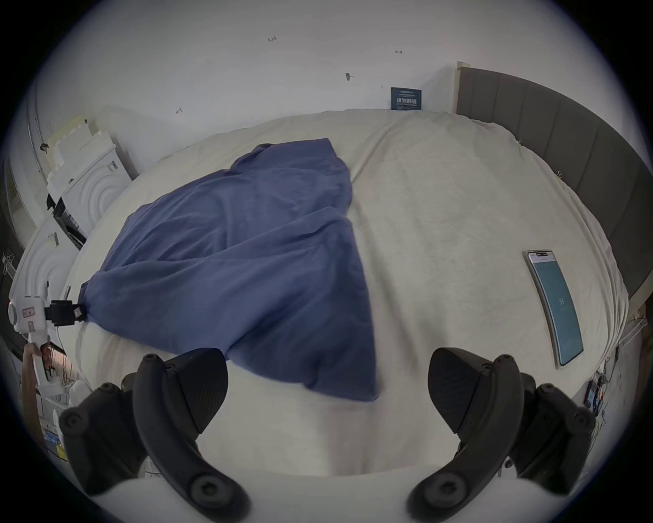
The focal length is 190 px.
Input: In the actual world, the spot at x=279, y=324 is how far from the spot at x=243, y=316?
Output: Roughly 32 mm in a straight line.
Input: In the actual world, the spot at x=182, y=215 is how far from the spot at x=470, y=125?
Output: Roughly 906 mm in a straight line.
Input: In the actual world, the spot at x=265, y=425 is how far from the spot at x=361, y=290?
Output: Roughly 143 mm in a straight line.
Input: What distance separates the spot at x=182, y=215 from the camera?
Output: 280 mm from the camera.
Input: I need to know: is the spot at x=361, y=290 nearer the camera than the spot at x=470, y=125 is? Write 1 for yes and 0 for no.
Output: 1
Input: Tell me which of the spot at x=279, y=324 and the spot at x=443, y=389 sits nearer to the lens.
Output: The spot at x=443, y=389 is nearer the lens.
